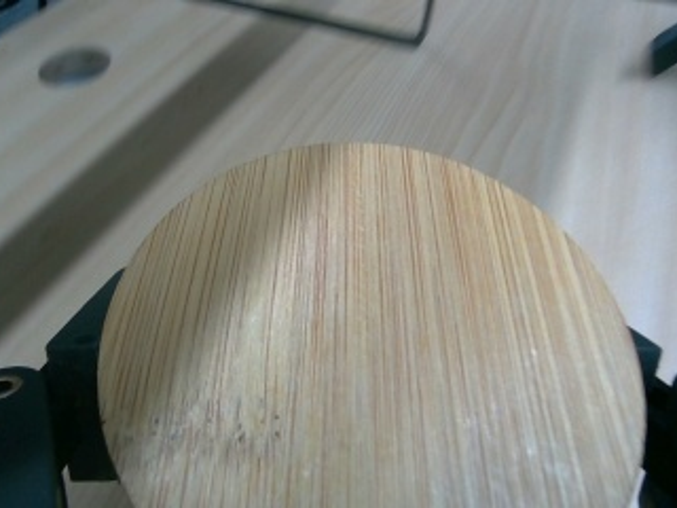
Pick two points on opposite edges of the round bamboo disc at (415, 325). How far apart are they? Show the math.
Real span ~ 7.7 cm
Edges: (104, 325), (625, 325)
Apparent span = 625 - 104 = 521 px
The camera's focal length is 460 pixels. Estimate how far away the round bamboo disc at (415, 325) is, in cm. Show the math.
Depth = focal length * real span / apparent span = 460 * 7.7 / 521 = 6.8 cm
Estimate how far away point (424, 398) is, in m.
0.061
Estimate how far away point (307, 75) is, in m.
0.366
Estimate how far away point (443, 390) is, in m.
0.062
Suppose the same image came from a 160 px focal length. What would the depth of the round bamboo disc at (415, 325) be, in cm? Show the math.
Depth = focal length * real span / apparent span = 160 * 7.7 / 521 = 2.4 cm
